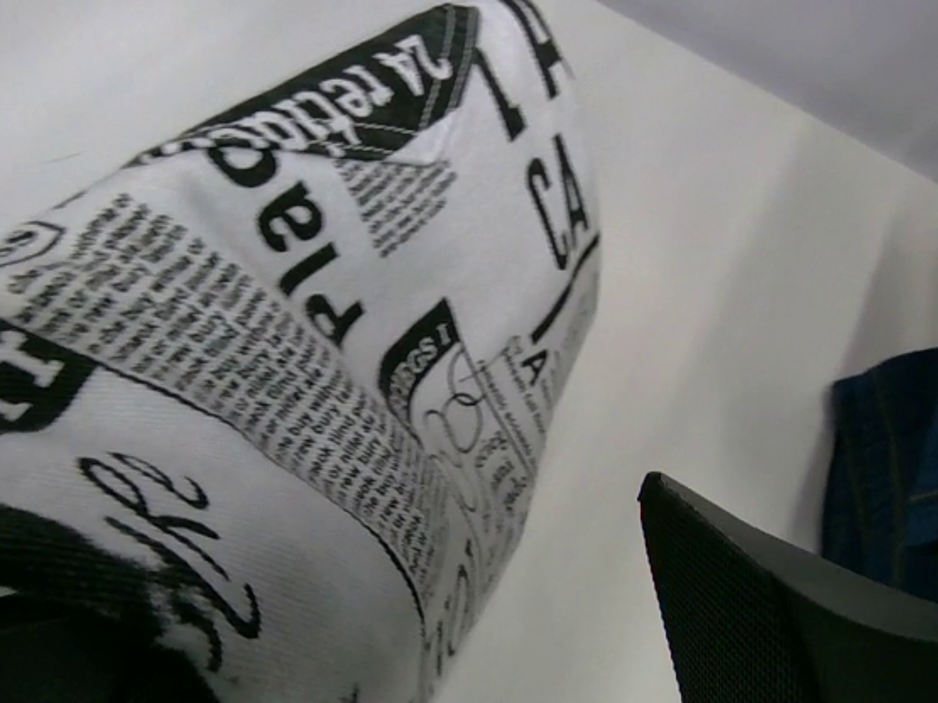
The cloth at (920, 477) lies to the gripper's right.
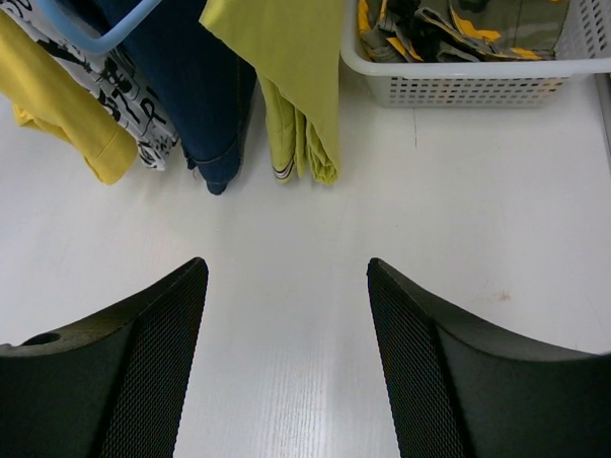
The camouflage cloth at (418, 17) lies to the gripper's right.
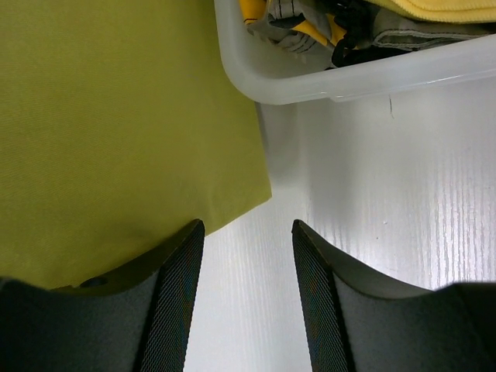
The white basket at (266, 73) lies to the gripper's right.
